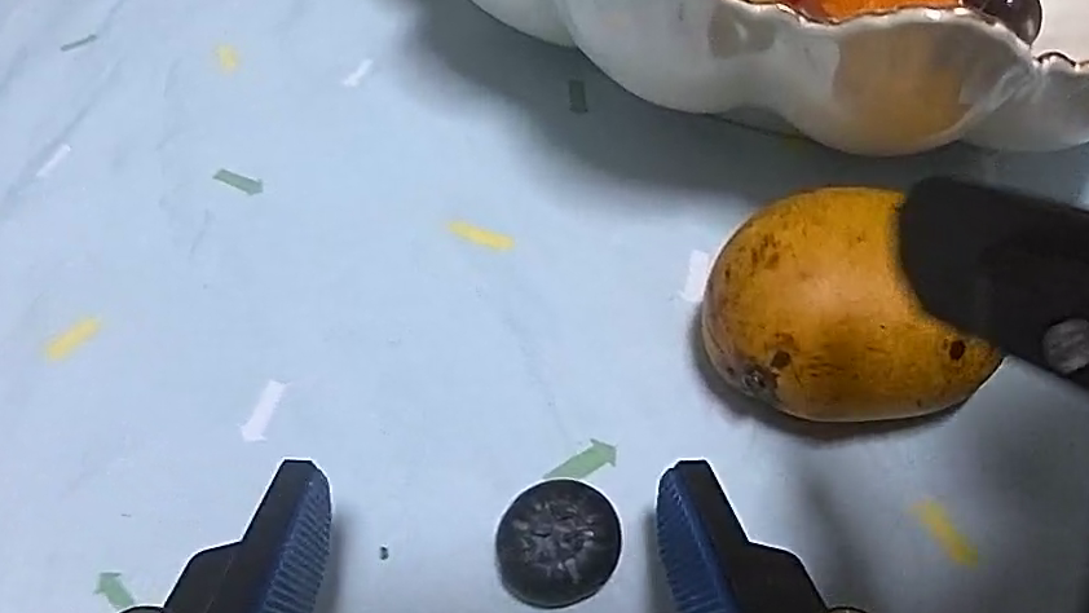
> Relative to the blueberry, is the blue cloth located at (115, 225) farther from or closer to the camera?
Farther.
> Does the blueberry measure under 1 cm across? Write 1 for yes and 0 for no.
0
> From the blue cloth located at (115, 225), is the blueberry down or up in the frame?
Down.
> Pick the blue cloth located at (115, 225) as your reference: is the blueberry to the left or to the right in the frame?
Right.
